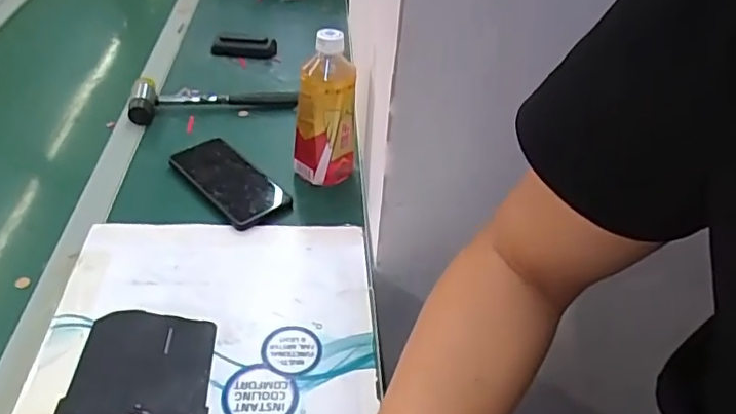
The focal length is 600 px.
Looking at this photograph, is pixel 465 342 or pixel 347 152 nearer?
pixel 465 342

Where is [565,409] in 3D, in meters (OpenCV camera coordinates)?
(0.258, 0.266, 0.813)

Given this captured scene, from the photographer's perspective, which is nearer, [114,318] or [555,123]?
[555,123]

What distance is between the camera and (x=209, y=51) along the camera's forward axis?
955mm

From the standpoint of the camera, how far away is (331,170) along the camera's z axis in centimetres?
71.8

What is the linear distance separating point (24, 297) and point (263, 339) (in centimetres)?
25.5

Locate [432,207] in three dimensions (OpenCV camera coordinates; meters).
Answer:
(0.063, 0.000, 0.590)

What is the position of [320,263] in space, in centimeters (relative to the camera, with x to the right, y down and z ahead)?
(-5.1, 6.0, 63.6)

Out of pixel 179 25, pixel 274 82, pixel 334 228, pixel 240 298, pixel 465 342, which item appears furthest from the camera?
pixel 179 25

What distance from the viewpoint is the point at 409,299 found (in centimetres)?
65.9

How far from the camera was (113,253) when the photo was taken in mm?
627

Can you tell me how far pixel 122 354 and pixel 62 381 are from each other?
53 mm

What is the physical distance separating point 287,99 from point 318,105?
8.37 inches

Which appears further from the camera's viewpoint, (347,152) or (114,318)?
(347,152)

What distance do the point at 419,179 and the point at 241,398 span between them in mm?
252

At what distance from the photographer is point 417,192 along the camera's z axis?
576 millimetres

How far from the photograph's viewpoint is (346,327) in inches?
22.68

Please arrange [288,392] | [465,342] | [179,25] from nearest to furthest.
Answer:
[465,342], [288,392], [179,25]

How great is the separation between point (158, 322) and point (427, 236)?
10.94 inches

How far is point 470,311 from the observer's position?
37.1cm

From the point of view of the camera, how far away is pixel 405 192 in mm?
576

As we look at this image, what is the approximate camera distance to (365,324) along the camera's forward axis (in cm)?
58.0

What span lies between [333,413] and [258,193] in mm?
286
